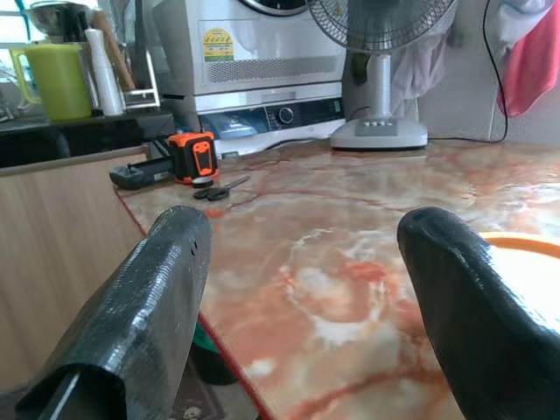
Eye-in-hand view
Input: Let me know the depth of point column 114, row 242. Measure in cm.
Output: 108.8
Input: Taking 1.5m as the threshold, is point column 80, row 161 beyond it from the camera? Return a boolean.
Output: False
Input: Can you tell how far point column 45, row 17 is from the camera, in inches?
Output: 40.6
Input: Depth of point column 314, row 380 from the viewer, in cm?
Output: 24.6
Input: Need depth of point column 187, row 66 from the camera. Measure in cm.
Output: 101.6
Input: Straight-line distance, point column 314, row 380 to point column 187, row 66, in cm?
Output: 98.3
